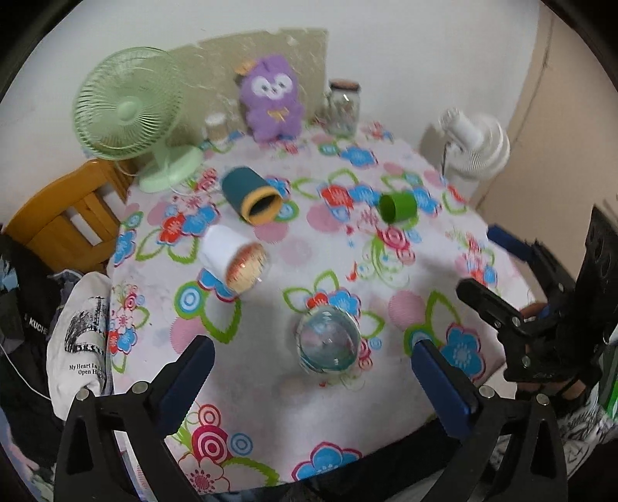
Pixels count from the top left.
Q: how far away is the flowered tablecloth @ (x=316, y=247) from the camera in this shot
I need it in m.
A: The flowered tablecloth @ (x=316, y=247) sits about 0.346 metres away.
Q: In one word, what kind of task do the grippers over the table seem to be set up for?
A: Manipulation
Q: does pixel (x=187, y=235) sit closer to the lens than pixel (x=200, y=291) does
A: Nope
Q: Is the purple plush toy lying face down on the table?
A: No, it's sitting upright.
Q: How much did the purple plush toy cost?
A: I can't tell its price from the photo.
